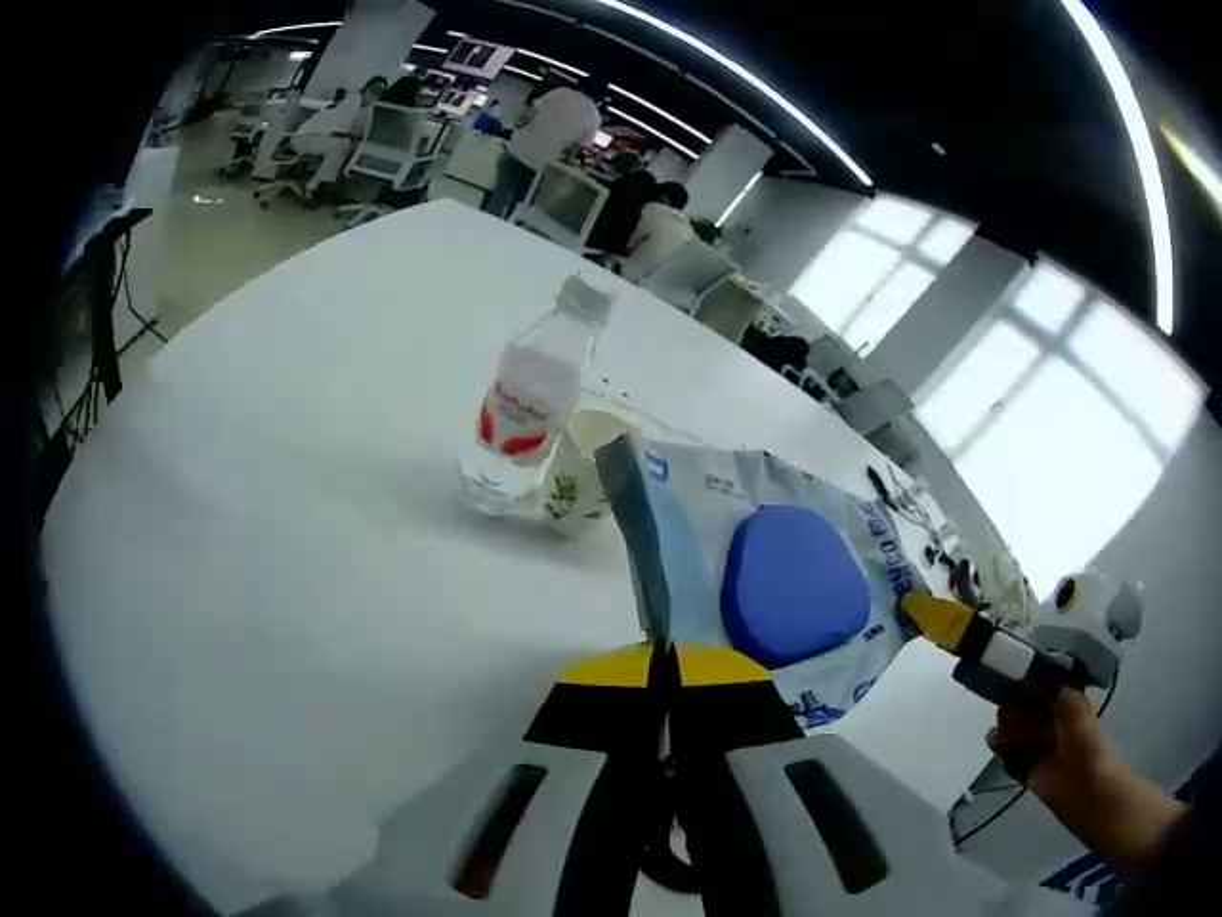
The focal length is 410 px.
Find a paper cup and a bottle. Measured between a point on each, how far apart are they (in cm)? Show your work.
Paper cup: pixel (575, 501), depth ≈ 28.0 cm
Bottle: pixel (531, 396), depth ≈ 21.5 cm
Offset in the image plane ≈ 6.4 cm
Depth offset = 28.0 - 21.5 = 6.5 cm
Straight-line distance = √(offset in the image plane² + depth offset²) = √(6.4² + 6.5²) = 9.1 cm
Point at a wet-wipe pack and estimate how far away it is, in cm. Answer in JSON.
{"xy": [783, 568], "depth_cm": 15.2}
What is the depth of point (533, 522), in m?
0.300
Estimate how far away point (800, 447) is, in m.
0.804
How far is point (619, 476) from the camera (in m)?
0.136
